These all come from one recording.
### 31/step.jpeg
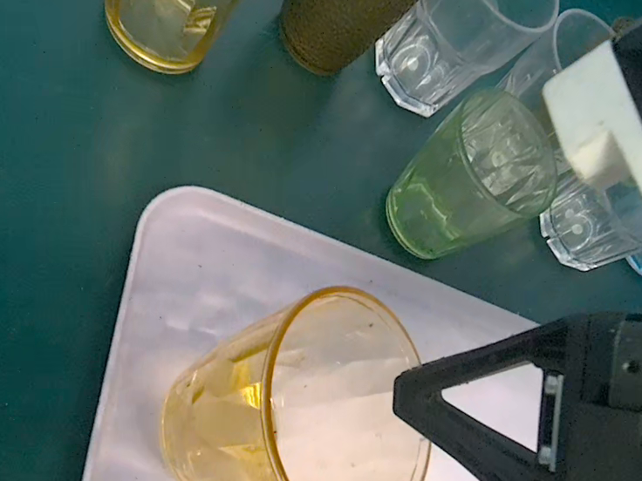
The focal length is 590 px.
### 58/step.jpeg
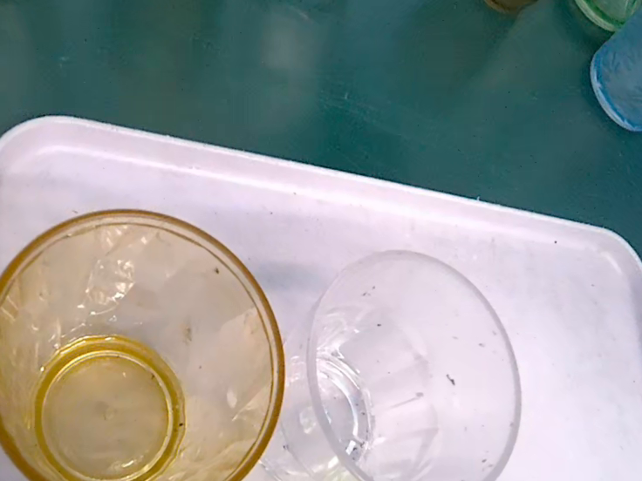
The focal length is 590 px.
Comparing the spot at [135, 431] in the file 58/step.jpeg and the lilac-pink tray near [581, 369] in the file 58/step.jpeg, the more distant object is the lilac-pink tray near [581, 369] in the file 58/step.jpeg.
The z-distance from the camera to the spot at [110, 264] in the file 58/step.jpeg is 18.7 cm.
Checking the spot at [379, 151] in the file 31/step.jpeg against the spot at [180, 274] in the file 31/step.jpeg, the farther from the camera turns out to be the spot at [379, 151] in the file 31/step.jpeg.
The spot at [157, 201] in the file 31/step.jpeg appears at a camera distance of 29.5 cm.
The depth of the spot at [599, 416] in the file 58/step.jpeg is 33.8 cm.
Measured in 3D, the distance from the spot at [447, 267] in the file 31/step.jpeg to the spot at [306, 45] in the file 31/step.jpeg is 15.8 cm.
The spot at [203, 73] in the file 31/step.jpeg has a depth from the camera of 35.3 cm.
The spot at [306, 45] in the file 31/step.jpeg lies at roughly 38.8 cm from the camera.
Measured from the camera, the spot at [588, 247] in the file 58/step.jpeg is 38.1 cm away.
